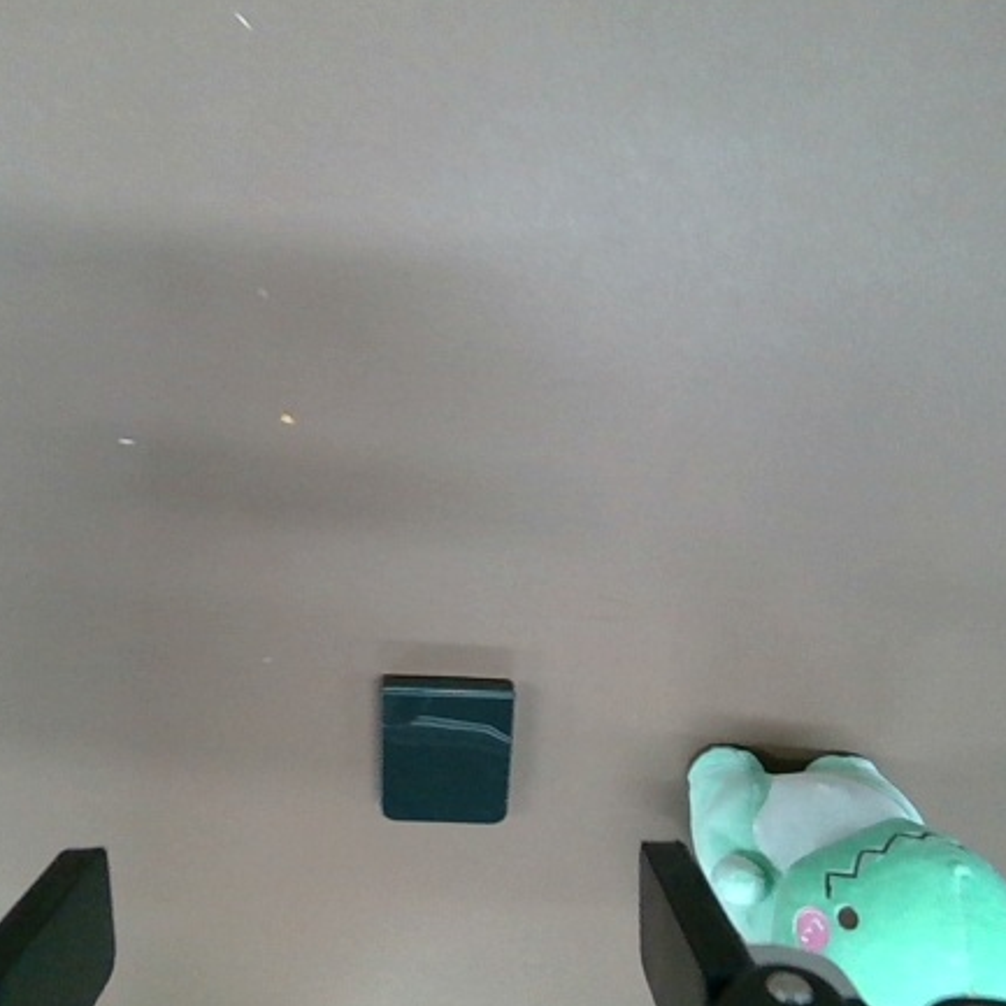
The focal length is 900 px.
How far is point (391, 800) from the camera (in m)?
0.501
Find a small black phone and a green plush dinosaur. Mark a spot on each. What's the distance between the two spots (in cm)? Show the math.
Small black phone: at (447, 749), depth ≈ 49.0 cm
Green plush dinosaur: at (874, 902), depth ≈ 34.6 cm
Gap in the image plane ≈ 16.6 cm
Depth gap = 49.0 − 34.6 = 14.4 cm
Distance = √(gap in the image plane² + depth gap²) = √(16.6² + 14.4²) = 22.0 cm
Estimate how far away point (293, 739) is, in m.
0.504
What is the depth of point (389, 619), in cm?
47.9
